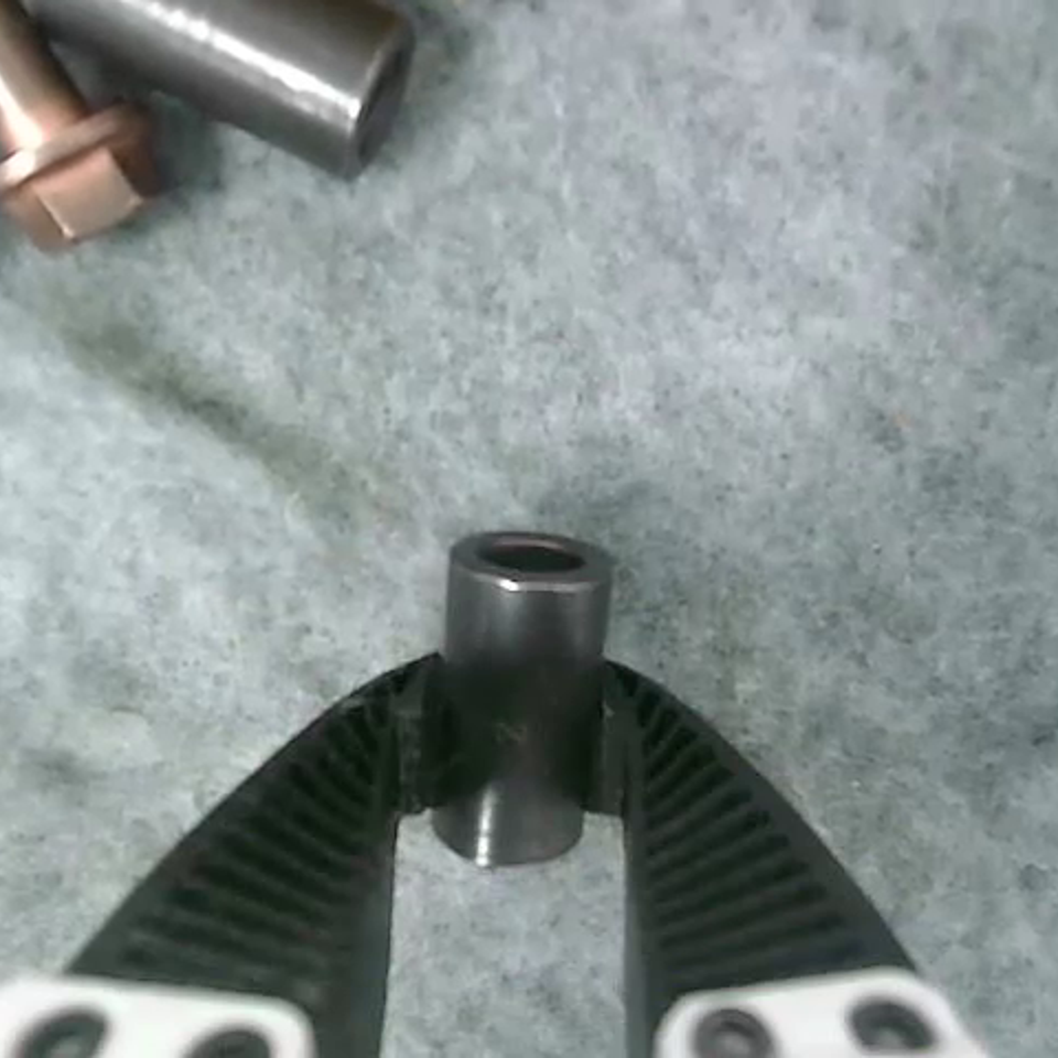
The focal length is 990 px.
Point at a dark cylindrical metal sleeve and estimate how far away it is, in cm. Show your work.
Location: (530, 629)
Opposite edges: (518, 863), (527, 531)
Span in pixels = √((527 − 518)² + (863 − 531)²) = 332 px
Physical span ≈ 3.9 cm
Distance = focal length × physical span / span in pixels = 990 × 3.9 / 332 = 11.6 cm
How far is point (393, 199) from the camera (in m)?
0.119
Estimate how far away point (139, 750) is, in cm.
12.7
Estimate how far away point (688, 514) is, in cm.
12.8
